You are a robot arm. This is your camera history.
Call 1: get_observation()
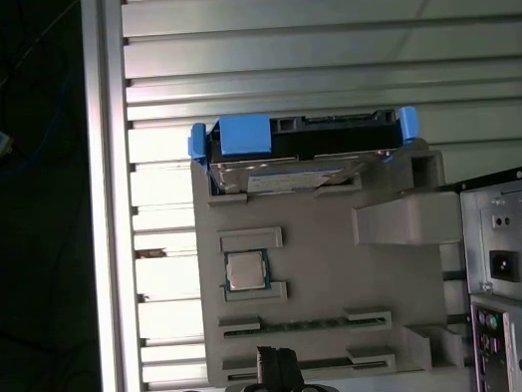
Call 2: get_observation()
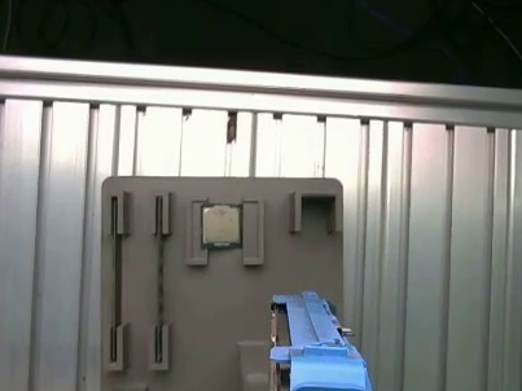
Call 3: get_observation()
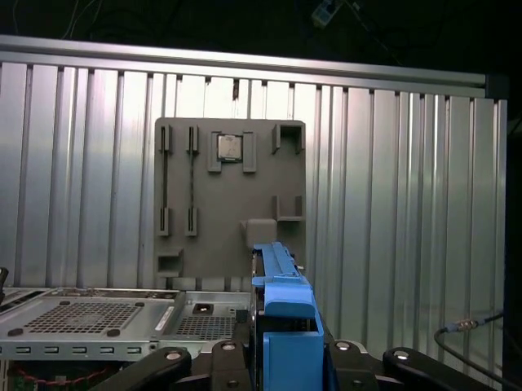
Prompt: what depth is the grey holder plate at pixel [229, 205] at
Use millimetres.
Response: 442 millimetres, roughly.

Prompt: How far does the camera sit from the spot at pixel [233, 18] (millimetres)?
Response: Depth: 1295 millimetres.

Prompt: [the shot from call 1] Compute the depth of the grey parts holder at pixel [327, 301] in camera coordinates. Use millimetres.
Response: The camera is 349 millimetres from the grey parts holder at pixel [327, 301].

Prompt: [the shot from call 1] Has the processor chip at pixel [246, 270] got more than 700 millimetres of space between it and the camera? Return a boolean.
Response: False

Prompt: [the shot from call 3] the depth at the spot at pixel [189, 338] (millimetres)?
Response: Around 281 millimetres.

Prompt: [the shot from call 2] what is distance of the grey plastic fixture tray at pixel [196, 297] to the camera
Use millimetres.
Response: Looks like 436 millimetres.

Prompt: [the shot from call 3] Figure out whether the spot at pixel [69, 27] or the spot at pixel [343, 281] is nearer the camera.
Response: The spot at pixel [343, 281], I think.

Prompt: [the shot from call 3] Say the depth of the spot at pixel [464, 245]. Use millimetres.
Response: I'd estimate 482 millimetres.

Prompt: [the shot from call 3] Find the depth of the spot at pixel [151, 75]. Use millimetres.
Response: Its depth is about 450 millimetres.

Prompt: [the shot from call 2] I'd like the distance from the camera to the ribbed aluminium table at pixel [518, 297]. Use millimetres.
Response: The camera is 460 millimetres from the ribbed aluminium table at pixel [518, 297].

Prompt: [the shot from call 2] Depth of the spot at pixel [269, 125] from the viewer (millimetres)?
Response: Depth: 463 millimetres.

